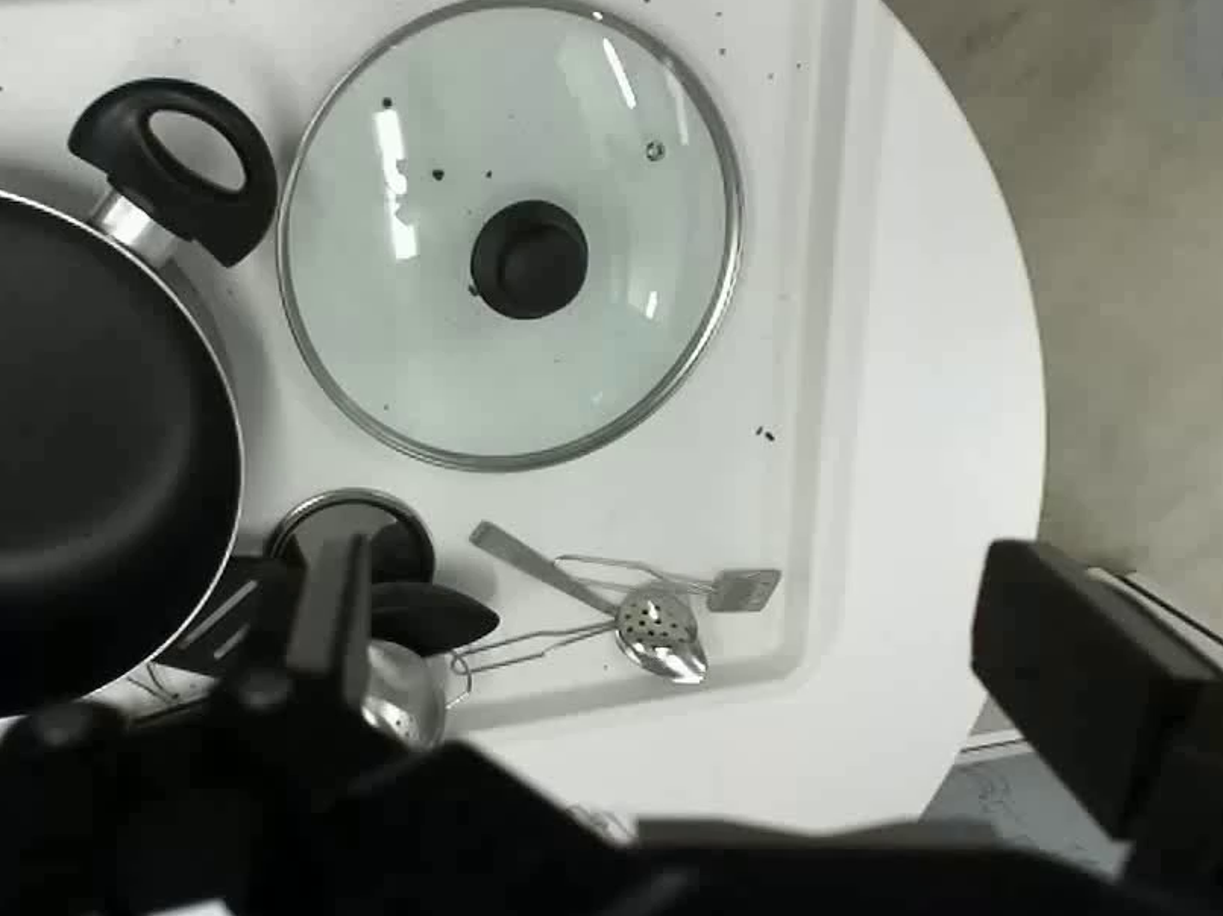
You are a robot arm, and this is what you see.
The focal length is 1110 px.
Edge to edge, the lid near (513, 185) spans 24.4 centimeters.
